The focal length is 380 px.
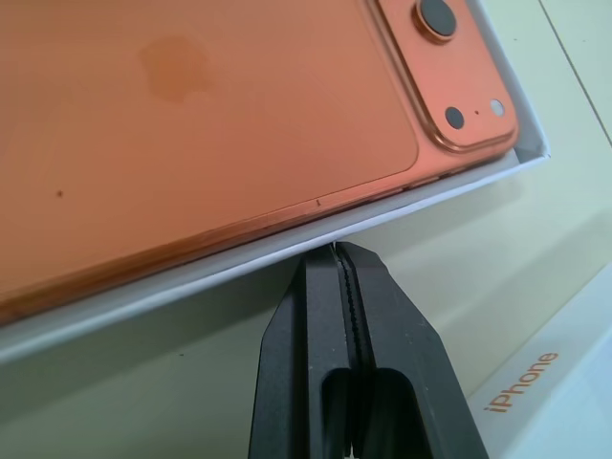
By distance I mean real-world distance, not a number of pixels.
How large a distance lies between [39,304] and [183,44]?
5.7cm

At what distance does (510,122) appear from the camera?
11.4cm

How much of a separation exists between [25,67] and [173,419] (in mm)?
75

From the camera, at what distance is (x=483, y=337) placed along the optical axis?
0.117 m

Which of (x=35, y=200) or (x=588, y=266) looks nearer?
(x=35, y=200)

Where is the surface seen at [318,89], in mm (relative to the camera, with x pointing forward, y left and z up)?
(92, -4, 34)

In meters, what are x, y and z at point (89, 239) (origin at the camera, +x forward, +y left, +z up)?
(0.064, 0.036, -0.001)

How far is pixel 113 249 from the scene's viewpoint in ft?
0.211

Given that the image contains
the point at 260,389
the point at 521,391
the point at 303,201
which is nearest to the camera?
the point at 260,389

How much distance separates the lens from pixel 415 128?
0.101m

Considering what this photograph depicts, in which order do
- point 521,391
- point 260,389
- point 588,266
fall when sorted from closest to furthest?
point 260,389, point 521,391, point 588,266

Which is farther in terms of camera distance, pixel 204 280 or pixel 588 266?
pixel 588 266

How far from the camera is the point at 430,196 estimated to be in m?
0.100

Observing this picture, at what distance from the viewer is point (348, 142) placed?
91mm

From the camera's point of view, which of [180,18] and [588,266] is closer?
[180,18]

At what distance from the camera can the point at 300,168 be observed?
0.265 ft

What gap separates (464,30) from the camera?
11.6cm

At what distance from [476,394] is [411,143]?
7.4 cm

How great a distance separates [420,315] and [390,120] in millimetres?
53

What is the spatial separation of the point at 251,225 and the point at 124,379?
0.044 meters

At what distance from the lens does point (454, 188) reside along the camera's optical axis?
104mm

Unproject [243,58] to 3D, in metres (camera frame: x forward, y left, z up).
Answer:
(0.086, 0.013, 0.040)
